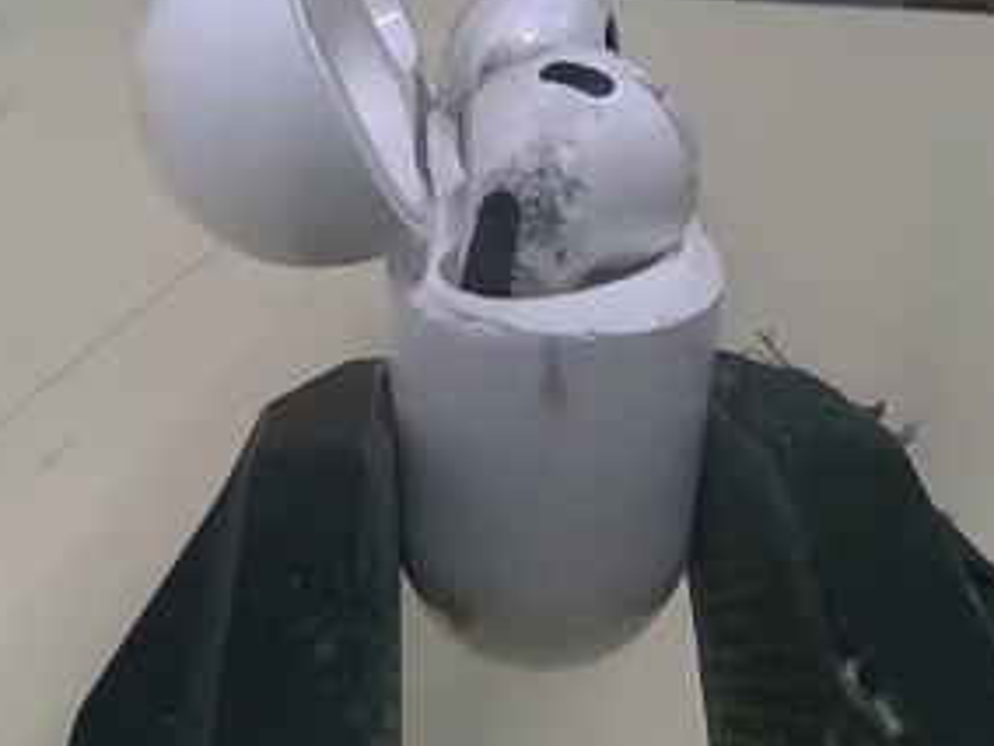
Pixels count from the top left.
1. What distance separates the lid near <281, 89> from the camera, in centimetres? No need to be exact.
I'd say 8 centimetres.
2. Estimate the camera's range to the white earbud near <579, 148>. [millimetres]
Looks like 78 millimetres.
